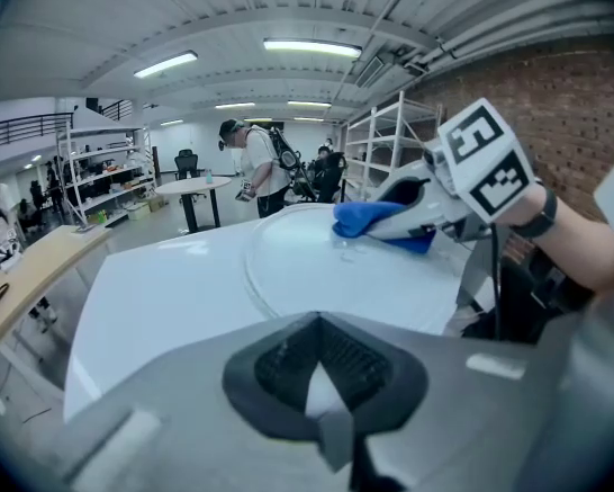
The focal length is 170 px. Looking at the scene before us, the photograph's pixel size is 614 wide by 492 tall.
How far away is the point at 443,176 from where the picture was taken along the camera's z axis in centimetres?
12.5

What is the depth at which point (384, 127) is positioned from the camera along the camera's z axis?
2.824m

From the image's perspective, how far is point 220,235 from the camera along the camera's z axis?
0.772 feet

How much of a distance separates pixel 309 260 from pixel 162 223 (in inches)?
133.11

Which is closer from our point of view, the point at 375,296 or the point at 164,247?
the point at 375,296

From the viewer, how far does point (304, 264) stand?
0.177 metres

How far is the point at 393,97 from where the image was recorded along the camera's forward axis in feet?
7.743

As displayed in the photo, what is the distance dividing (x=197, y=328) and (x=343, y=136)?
598.0 cm

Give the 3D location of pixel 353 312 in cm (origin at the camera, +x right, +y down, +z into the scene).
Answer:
(4.0, 5.8, 14.1)

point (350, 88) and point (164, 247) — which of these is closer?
point (164, 247)

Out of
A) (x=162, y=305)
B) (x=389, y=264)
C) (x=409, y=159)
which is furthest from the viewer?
(x=409, y=159)

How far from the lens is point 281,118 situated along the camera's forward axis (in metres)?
4.507

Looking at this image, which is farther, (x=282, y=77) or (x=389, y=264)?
(x=282, y=77)

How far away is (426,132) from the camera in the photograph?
1.718 meters

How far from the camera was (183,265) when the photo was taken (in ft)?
0.573

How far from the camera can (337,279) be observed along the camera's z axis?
16.2cm

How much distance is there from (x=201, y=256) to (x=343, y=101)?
18.603ft

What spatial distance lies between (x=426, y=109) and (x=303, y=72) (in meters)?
2.507

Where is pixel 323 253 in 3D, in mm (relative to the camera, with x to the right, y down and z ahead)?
(18, 9, 190)

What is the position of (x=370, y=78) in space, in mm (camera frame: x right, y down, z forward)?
(1049, -2744, 1899)

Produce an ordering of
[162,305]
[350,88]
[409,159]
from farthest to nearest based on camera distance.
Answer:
[350,88] > [409,159] > [162,305]

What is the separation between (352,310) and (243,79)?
416.1 cm

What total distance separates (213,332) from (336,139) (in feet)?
19.649
